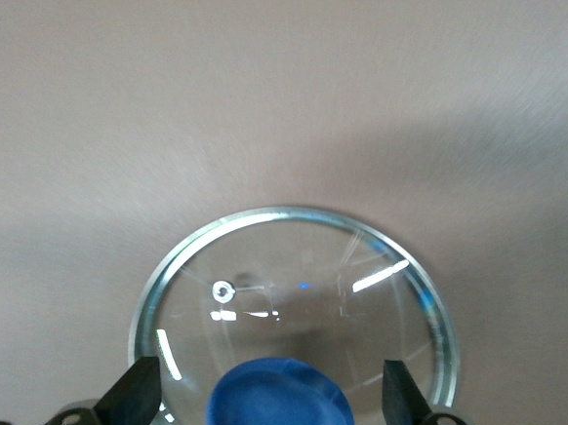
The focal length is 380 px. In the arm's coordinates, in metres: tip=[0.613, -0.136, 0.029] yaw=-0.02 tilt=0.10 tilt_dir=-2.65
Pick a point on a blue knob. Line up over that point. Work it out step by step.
Blue knob: pixel (278, 413)
Where the gripper would land: (272, 380)
Error right in the image: about 0.004 m
Error up in the image: about -0.008 m
Image right, in the arm's axes = (cos(yaw), sin(yaw)) = (cos(-0.02), sin(-0.02)) = (1.000, -0.020)
Image up, in the arm's axes = (-sin(yaw), cos(yaw)) = (0.020, 1.000)
Move = error right * image right + error up * image up = 0.004 * (1.000, -0.020) + (-0.008) * (0.020, 1.000) = (0.004, -0.008) m
Goal = tip + move = (0.613, -0.136) + (0.004, -0.008) = (0.617, -0.144) m
Distance to move = sqrt(0.004^2 + (-0.008)^2) = 0.009 m
Lined up before the move (within 0.02 m)? 0.009 < 0.02, so yes
